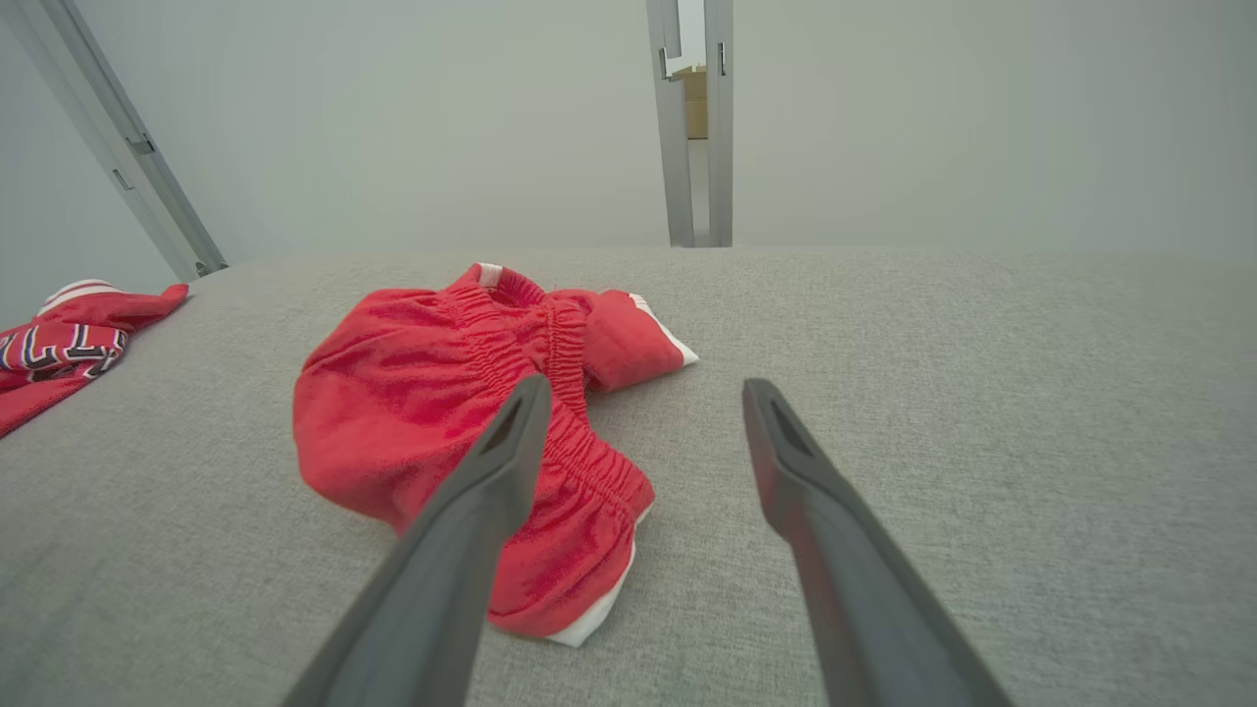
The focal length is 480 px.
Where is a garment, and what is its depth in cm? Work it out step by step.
Pixel: (412, 374)
Opposite edges: (297, 379), (652, 487)
Span in the image = √((652 − 297)² + (487 − 379)²) = 371 px
Actual span ≈ 13.6 cm
Distance = focal length × actual span ÷ span in the image = 480 × 13.6 ÷ 371 = 17.6 cm
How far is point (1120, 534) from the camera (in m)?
0.17
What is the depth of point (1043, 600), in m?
0.15
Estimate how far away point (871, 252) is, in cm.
38.3
